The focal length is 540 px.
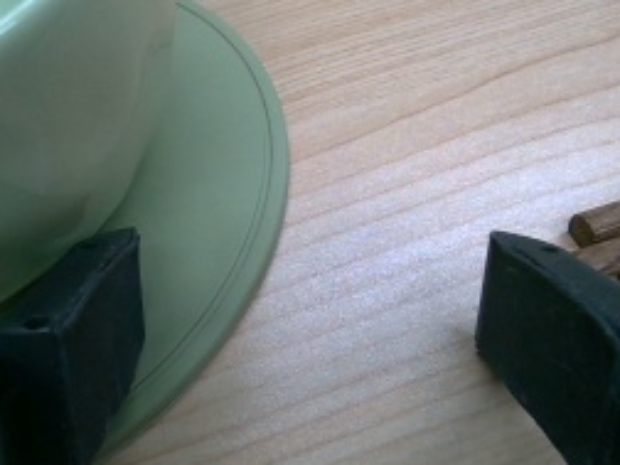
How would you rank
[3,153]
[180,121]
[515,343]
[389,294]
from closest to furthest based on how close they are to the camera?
[3,153] < [515,343] < [389,294] < [180,121]

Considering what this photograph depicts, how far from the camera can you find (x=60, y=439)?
0.064 m

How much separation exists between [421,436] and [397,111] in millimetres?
80

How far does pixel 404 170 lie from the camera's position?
0.130 metres

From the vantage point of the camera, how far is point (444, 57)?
0.150 meters

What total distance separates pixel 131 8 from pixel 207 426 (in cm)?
7.3

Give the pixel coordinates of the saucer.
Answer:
[222,200]

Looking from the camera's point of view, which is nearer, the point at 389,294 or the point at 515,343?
the point at 515,343

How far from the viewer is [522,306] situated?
0.271ft

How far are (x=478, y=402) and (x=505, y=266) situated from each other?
31 mm

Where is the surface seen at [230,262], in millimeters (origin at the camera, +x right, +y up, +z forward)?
(-17, -6, 114)

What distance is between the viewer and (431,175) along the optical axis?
0.425 feet

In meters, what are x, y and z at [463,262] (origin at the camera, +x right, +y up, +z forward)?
(0.032, -0.006, 0.118)

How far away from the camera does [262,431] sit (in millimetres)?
99

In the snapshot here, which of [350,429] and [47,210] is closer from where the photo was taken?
[47,210]

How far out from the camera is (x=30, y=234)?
0.071 metres

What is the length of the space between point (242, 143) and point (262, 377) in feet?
0.188

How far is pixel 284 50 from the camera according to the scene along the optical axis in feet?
0.501
